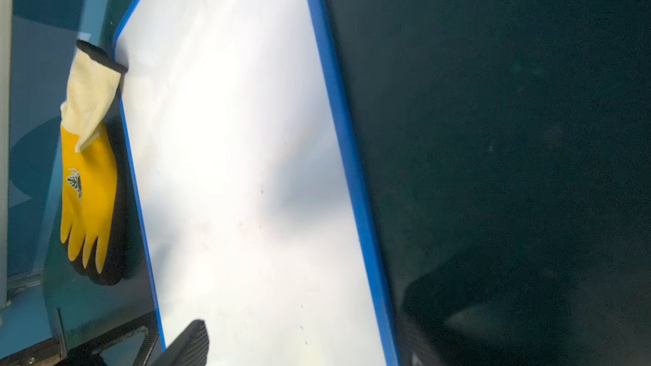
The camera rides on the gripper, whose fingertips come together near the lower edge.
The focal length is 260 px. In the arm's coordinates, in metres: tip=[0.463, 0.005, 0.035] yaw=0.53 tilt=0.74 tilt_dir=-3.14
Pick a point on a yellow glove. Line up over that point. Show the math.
Yellow glove: pixel (88, 196)
Where the gripper would land: (332, 307)
Offset right in the image ≈ -0.249 m
Offset up in the image ≈ 0.028 m
Image right, in the arm's axes = (cos(yaw), sin(yaw)) = (cos(0.53), sin(0.53)) = (0.863, 0.506)
Image up, in the arm's axes = (-sin(yaw), cos(yaw)) = (-0.506, 0.863)
Move = offset right * image right + offset up * image up = -0.249 * (0.863, 0.506) + 0.028 * (-0.506, 0.863) = (-0.229, -0.102) m
New position = tip + move = (0.463, 0.005) + (-0.229, -0.102) = (0.234, -0.097) m
Distance to move = sqrt((-0.229)^2 + (-0.102)^2) = 0.251 m
Lined up before moving (within 0.02 m)? 0.251 >= 0.02, so no
